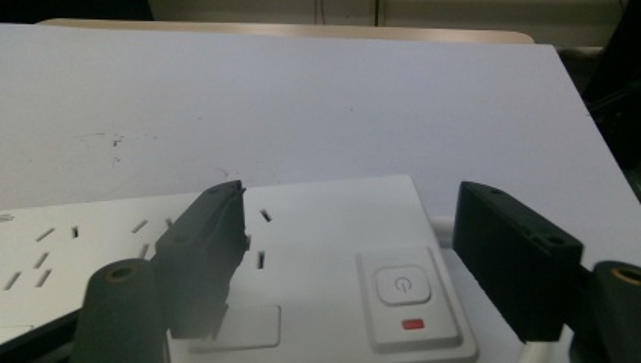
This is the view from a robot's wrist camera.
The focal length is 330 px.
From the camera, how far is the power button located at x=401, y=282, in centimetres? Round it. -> The estimated depth of the power button located at x=401, y=282 from the camera is 12 cm.
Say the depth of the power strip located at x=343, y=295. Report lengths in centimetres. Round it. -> The range from the camera to the power strip located at x=343, y=295 is 12 cm.
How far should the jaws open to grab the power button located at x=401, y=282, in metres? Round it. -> The width across the power button located at x=401, y=282 works out to 0.02 m.
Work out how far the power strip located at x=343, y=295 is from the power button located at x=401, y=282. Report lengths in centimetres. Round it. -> As the crow flies, the power strip located at x=343, y=295 to the power button located at x=401, y=282 is 2 cm.
